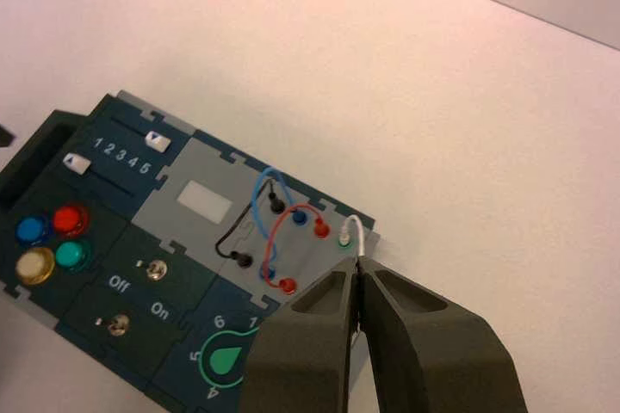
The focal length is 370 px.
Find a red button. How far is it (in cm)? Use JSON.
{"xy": [71, 219], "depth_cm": 32.7}
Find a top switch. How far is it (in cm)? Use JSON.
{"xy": [157, 141], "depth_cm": 34.0}
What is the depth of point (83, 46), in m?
0.494
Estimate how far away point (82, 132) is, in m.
0.362
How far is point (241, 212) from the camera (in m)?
0.331
